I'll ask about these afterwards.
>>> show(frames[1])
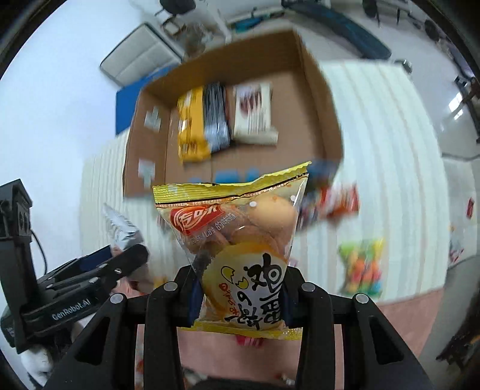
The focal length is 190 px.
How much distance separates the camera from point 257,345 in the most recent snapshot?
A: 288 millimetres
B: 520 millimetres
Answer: A
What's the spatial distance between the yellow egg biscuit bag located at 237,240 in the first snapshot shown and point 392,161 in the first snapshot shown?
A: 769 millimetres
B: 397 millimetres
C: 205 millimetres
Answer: B
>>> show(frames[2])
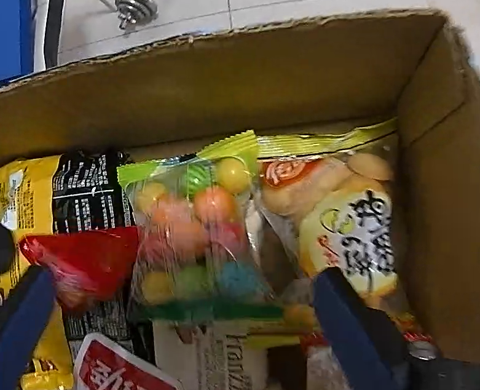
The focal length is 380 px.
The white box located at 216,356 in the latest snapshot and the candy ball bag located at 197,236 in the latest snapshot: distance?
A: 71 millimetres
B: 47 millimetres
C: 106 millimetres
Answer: A
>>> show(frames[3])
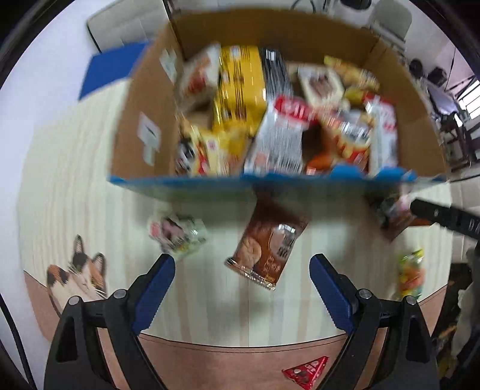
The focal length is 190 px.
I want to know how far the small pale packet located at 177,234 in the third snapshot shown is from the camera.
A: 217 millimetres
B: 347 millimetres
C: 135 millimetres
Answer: A
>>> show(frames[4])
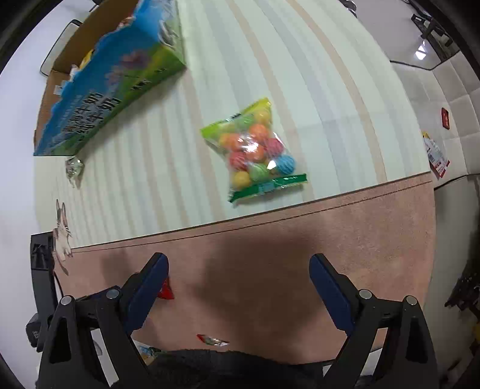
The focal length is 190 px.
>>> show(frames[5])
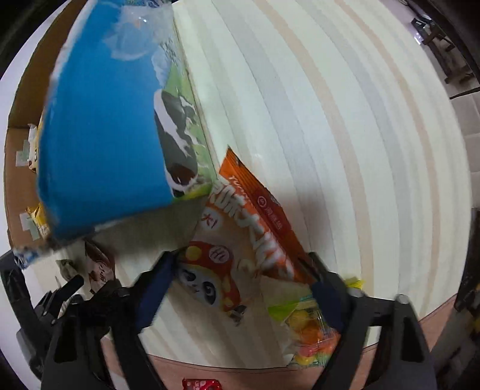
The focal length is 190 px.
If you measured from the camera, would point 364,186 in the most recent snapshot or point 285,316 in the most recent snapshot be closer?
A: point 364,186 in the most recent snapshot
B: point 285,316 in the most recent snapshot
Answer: A
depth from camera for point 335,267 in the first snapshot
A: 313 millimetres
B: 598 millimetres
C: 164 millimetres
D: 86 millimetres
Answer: A
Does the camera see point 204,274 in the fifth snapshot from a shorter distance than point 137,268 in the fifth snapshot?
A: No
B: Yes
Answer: B
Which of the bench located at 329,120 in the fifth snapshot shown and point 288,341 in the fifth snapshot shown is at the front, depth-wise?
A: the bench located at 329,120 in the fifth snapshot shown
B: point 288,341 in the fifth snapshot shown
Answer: A
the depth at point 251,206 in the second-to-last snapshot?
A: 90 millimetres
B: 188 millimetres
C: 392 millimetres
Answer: B
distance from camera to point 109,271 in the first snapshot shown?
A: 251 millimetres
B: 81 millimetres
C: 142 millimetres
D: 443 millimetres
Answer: C
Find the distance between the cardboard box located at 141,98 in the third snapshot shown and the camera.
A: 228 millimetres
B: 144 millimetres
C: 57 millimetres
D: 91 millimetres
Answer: B
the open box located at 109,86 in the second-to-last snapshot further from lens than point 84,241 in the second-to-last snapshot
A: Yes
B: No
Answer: B
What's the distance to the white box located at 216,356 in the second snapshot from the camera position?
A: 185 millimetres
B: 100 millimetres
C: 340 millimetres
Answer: A
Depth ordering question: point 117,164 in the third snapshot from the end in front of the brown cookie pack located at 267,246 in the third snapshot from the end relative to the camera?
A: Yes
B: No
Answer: A
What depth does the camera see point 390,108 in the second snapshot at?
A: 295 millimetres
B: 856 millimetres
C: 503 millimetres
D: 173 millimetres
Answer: D
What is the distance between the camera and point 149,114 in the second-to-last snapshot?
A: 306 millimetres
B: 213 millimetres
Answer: B
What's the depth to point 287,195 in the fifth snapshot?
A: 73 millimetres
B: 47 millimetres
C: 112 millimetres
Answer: C
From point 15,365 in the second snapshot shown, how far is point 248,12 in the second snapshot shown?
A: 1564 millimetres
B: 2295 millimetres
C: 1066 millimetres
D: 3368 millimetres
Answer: C
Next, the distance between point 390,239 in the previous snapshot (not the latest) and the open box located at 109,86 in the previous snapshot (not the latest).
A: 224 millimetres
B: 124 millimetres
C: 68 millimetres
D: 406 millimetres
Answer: D
